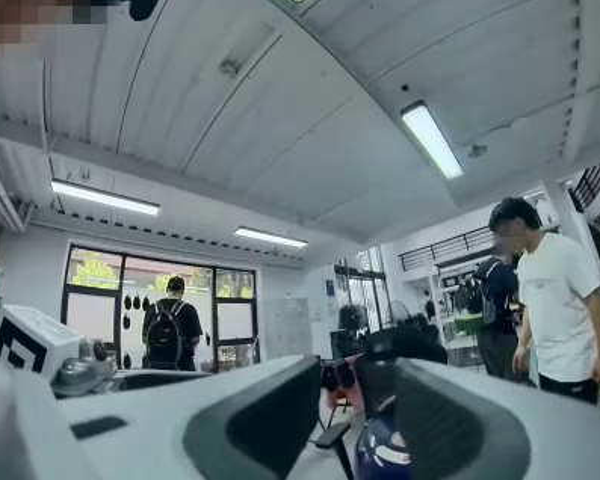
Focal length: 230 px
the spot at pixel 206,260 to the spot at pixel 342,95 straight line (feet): 12.3
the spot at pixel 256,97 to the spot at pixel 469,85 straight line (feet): 5.8
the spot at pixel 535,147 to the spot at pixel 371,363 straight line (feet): 10.6
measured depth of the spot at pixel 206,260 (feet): 14.3
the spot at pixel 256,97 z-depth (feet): 5.5
